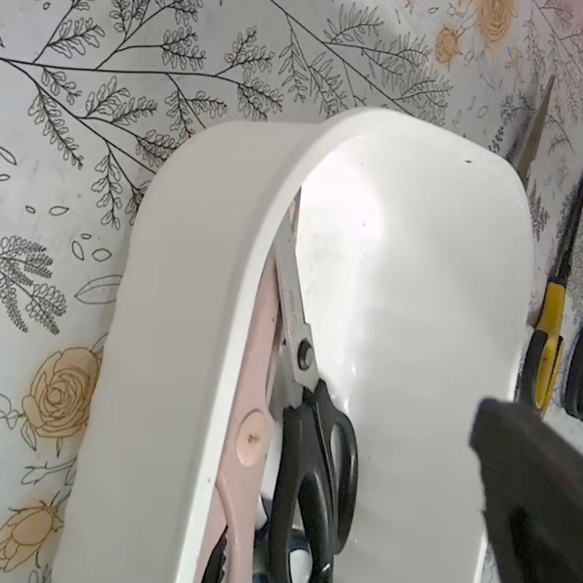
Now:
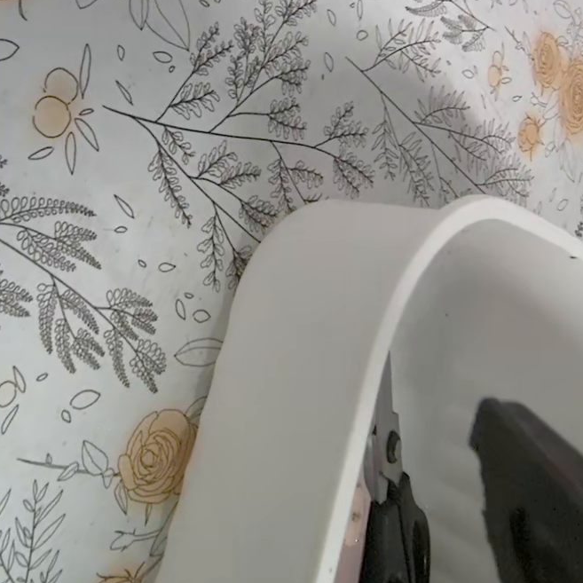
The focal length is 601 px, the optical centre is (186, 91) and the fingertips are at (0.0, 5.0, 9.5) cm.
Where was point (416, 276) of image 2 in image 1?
[293, 192]
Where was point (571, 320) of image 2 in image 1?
[471, 223]
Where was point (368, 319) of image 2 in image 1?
[242, 239]
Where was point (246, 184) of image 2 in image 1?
[141, 119]
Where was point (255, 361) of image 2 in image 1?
[149, 296]
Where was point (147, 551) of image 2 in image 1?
[61, 481]
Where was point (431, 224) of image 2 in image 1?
[311, 139]
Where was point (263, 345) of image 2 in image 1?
[156, 280]
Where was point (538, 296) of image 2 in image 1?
[445, 205]
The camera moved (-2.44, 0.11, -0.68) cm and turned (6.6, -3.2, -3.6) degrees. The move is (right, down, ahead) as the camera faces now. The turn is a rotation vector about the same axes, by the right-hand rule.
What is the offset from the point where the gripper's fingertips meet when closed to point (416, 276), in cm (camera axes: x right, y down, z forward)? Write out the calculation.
Same point in image 1: (293, 192)
Lens distortion: small
With the camera's turn undone = (293, 192) rotated by (-6.6, 3.2, 3.6) degrees = (322, 274)
Shift in x = 322 - 416 = -94 px
Pixels from centre = 322 - 186 = 136 px
Depth = (focal length · move right - pixels from centre · move ahead) / shift = (601 · (-2.44) - 136 · (-0.68)) / (-94) = (-1466.44 - (-92.48)) / (-94) = -1373.96 / (-94) = 14.6 cm
Right of the camera ≈ 5.6 cm
Down from the camera ≈ 4.2 cm
From the fingertips = (right, down, depth) - fingertips = (5.6, 4.2, 14.6) - (0.0, 5.0, 9.5) = (5.6, -0.8, 5.1) cm
Would the fingertips close on that exact spot? no
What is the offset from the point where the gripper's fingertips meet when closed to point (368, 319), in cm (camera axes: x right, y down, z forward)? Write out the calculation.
Same point in image 1: (242, 239)
Lens distortion: small
With the camera's turn undone = (242, 239) rotated by (-6.6, 3.2, 3.6) degrees = (267, 321)
Shift in x = 267 - 368 = -101 px
Pixels from centre = 267 - 186 = 81 px
Depth = (focal length · move right - pixels from centre · move ahead) / shift = (601 · (-2.44) - 81 · (-0.68)) / (-101) = (-1466.44 - (-55.08)) / (-101) = -1411.36 / (-101) = 14.0 cm
Right of the camera ≈ 4.2 cm
Down from the camera ≈ 5.0 cm
From the fingertips = (right, down, depth) - fingertips = (4.2, 5.0, 14.0) - (0.0, 5.0, 9.5) = (4.2, 0.0, 4.5) cm
Would the fingertips close on that exact spot? no
